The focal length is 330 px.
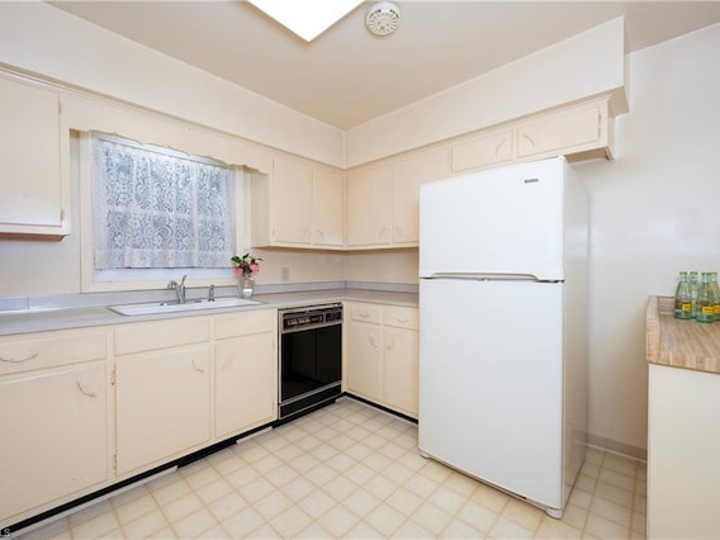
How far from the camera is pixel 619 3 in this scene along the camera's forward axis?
1547mm

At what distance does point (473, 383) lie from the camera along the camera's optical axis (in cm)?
173

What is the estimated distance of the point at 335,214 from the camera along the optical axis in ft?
10.1

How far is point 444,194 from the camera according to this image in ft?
5.98

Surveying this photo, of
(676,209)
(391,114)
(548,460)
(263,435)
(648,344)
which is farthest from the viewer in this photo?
(391,114)

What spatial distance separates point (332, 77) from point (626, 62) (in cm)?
178

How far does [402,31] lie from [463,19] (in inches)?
12.4

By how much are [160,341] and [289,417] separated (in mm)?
1102

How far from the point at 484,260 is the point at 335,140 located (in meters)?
1.98

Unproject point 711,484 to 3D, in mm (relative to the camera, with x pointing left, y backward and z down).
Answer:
(-1109, -1019, 677)

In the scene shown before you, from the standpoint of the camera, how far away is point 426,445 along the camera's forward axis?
6.41ft

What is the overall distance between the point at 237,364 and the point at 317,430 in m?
0.75

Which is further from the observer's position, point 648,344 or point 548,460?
point 548,460

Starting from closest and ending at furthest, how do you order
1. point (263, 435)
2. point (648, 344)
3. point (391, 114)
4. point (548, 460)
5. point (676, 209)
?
point (648, 344), point (548, 460), point (676, 209), point (263, 435), point (391, 114)

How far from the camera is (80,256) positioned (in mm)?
1928

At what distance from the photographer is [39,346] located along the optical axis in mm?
1414

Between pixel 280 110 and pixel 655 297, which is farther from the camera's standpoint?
pixel 280 110

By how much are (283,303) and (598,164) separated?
7.38 ft

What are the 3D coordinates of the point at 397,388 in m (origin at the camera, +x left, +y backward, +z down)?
(-0.28, -2.40, 0.87)

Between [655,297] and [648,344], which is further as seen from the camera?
[655,297]

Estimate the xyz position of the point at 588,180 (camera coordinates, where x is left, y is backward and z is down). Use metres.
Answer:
(-1.46, -2.07, -0.57)

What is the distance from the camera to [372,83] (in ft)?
7.44

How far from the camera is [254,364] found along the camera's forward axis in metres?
2.16
